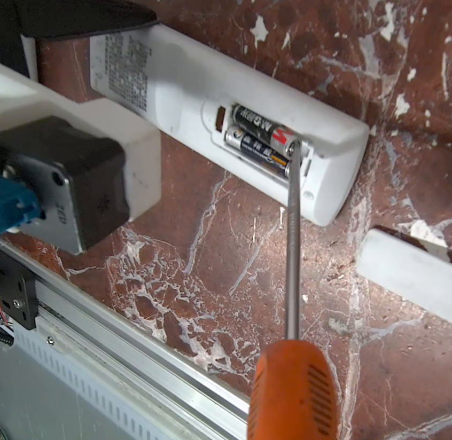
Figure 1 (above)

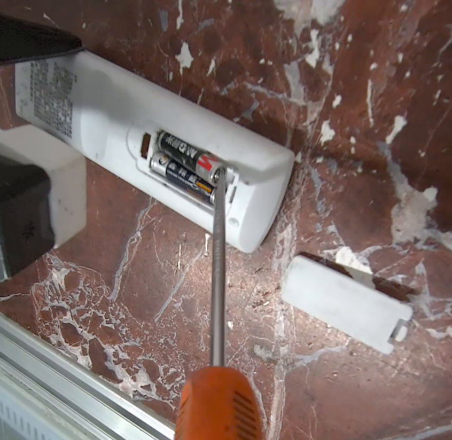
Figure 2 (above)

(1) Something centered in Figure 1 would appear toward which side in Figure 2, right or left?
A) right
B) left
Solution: B
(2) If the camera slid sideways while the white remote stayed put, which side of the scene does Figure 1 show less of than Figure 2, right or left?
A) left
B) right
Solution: B
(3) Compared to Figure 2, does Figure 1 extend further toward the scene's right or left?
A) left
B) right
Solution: A
